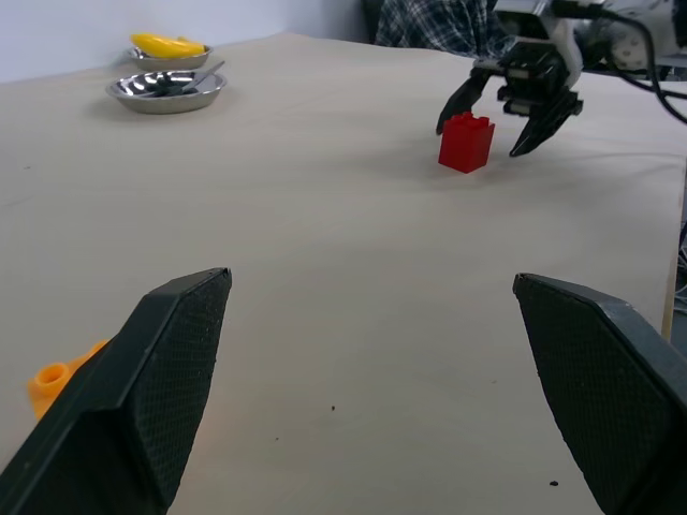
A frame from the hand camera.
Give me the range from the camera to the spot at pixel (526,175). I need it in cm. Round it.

Depth: 36 cm.

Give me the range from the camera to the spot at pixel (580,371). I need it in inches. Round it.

Maybe 3 in.

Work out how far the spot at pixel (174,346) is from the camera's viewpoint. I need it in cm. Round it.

Depth: 7 cm.

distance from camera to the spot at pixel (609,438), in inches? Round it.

About 3 in.

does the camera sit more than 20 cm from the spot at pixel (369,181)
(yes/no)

Yes.

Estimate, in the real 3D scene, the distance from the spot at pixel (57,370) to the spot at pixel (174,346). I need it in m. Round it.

My estimate is 0.13 m.

